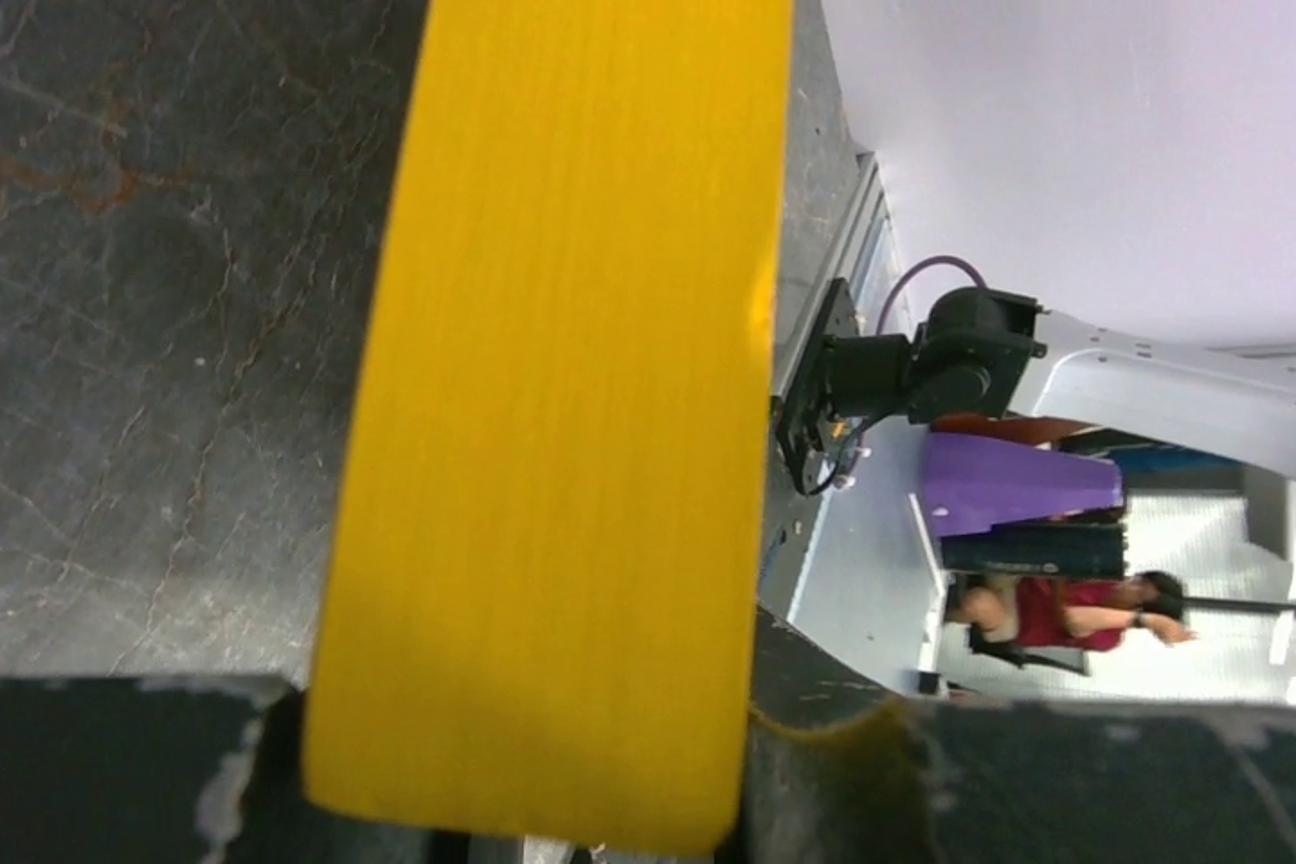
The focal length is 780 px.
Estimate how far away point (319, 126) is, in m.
0.235
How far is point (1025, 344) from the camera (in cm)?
50.7
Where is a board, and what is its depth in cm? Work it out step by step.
Location: (530, 679)
Edge pixels: (359, 390), (765, 430)
Span in the image = √((765 - 359)² + (430 - 390)²) = 408 px
True span ≈ 3.1 cm
Depth = focal length × true span / span in the image = 780 × 3.1 / 408 = 5.9 cm
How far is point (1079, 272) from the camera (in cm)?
80.2
